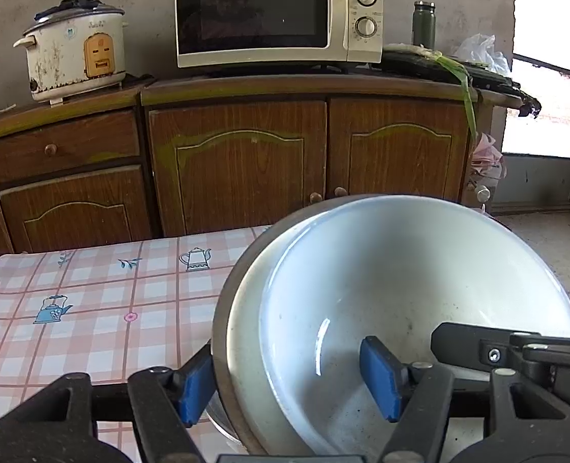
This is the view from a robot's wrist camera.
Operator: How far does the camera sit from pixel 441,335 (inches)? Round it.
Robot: 5
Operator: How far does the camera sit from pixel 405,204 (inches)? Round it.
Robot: 6
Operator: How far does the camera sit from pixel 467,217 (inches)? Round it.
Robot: 6
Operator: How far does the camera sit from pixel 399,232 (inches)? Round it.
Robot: 6
